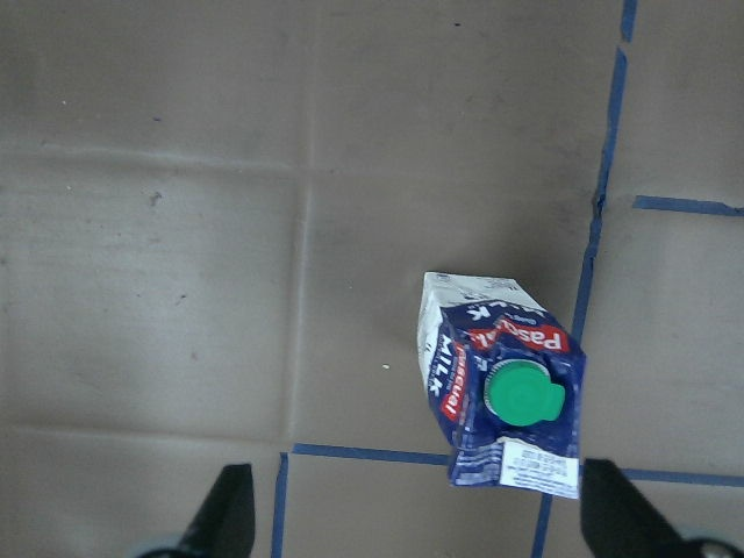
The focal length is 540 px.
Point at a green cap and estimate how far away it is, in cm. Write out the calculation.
Location: (520, 394)
Edges: (484, 392), (564, 392)
Size in the image = 564 - 484 = 80 px
Real size ~ 3.8 cm
Distance from the camera = focal length * real size / size in the image = 540 * 3.8 / 80 = 25.6 cm
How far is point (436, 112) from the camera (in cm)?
41.5
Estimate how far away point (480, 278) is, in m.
0.432
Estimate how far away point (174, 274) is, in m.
0.441
